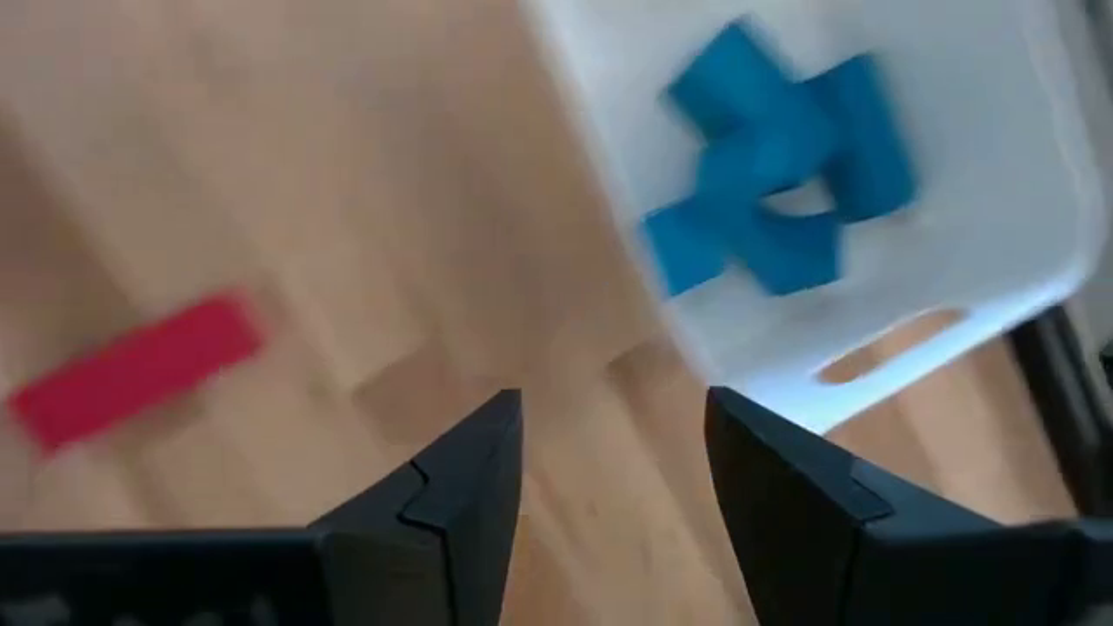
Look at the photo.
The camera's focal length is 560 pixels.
Estimate depth: the red bar block at (x=167, y=355).
[A] 19.3 cm
[B] 37.5 cm

[A]

Looking at the picture, what's the actual width of the red bar block at (x=167, y=355)?
[A] 9.2 cm
[B] 4.7 cm
[C] 1.2 cm
[D] 2.4 cm

[D]

Find the depth of the blue block at (x=866, y=173).
[A] 13.5 cm
[B] 22.5 cm
[C] 4.8 cm
[D] 8.1 cm

[B]

Distance of the white bin from the lens?
[A] 9.9 cm
[B] 20.7 cm

[B]

Distance between the blue block at (x=866, y=173) and the white bin at (x=986, y=251) please
[A] 5.2 cm
[B] 24.7 cm
[C] 11.3 cm

[A]

